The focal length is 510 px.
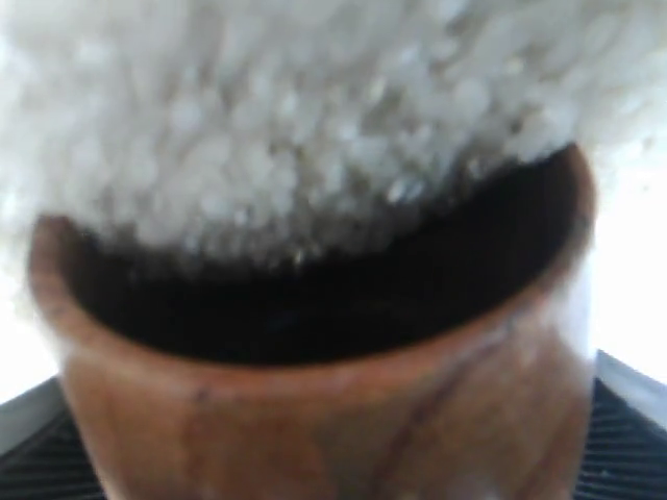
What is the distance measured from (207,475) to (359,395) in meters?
0.022

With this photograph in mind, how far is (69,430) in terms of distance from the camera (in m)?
0.075

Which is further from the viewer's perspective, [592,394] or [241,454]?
[592,394]

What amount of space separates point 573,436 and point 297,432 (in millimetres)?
46

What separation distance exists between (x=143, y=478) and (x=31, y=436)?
1.7cm

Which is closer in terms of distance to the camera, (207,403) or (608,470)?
(207,403)

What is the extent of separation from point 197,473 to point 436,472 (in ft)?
0.095

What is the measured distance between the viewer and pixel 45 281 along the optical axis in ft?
0.224

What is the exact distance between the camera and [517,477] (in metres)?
0.071

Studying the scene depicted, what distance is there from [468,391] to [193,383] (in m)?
0.032

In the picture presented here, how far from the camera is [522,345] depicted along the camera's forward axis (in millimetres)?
63

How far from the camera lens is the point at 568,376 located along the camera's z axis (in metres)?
0.071

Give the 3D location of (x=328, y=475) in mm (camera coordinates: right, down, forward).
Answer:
(0, 29, 61)

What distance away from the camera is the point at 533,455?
0.234 feet

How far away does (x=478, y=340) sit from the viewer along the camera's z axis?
6.0 cm

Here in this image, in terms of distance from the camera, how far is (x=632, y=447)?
7.4cm

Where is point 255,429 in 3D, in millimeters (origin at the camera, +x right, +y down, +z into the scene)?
(-9, 23, 58)

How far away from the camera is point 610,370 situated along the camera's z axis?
0.083m

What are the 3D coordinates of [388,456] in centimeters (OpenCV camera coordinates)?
(0.7, 2.7, 6.1)
